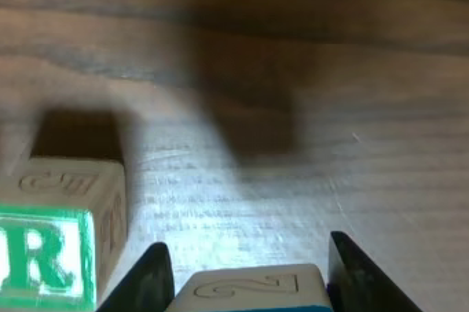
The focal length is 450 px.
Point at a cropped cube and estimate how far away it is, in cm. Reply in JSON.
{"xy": [51, 216], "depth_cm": 10.7}
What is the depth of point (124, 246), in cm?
14.2
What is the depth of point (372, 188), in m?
0.136
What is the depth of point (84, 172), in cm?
12.7
